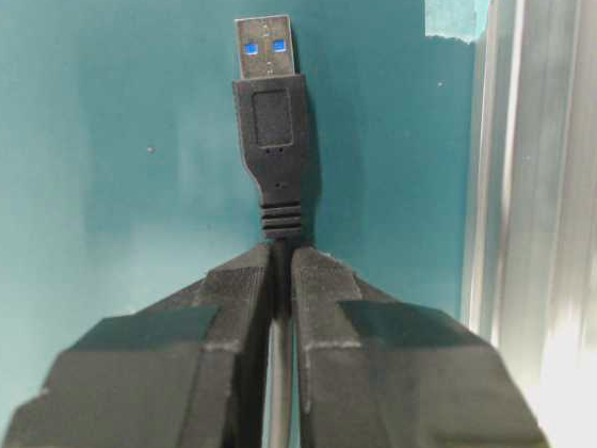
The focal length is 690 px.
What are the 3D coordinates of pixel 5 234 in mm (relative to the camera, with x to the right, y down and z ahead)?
(-68, 2, 161)

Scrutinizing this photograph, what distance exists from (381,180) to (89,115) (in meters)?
0.067

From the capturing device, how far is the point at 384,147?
157mm

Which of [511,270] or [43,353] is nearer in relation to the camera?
[511,270]

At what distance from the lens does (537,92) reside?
0.418 feet

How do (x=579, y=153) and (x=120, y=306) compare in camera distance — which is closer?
(x=579, y=153)

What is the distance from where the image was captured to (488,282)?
0.482 feet

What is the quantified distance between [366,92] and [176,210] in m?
0.051

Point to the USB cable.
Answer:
[278,136]

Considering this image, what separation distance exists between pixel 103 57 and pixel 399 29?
63 mm

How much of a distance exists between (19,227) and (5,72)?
0.036 m

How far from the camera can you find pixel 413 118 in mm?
155

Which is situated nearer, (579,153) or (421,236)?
(579,153)

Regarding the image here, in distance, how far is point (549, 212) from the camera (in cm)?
13.7

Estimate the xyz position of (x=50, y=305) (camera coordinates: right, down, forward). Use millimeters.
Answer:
(-60, 20, 168)

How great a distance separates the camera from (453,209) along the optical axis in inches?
6.38

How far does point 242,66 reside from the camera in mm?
160

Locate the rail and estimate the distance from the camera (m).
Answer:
(555,190), 0.135 m

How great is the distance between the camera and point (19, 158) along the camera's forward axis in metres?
0.155
